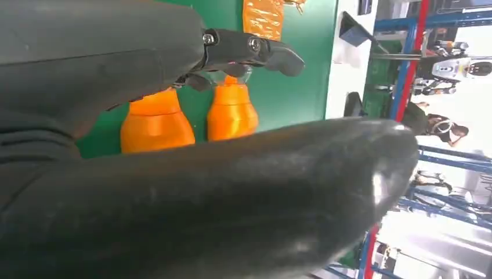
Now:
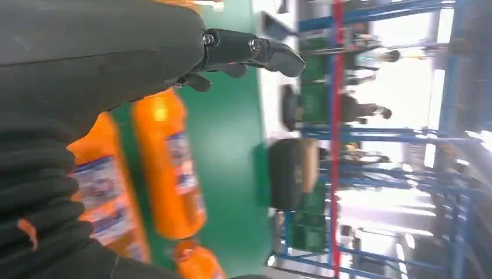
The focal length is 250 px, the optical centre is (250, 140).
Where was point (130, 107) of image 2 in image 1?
[208, 109]
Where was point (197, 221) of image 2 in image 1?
hidden
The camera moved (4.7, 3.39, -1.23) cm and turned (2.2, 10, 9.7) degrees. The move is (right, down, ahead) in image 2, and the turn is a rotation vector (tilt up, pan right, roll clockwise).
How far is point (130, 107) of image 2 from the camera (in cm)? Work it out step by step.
Match in image 1: (208, 109)
Lens distortion: small
With the camera's turn undone = (208, 109) rotated by (-2.2, -10, -9.7) degrees = (158, 129)
Disparity in x = 158 - 130 = 28 px
Pixels from centre = 158 - 250 = -92 px
Depth = (focal length * move right - pixels from centre * move ahead) / disparity = (250 * 4.7 - (-92) * (-1.23)) / 28 = (1175 - 113.16) / 28 = 1061.84 / 28 = 37.9 cm
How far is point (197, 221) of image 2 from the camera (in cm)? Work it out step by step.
Match in image 1: hidden, so can't triangulate
Depth by eye ≈ 43.5 cm
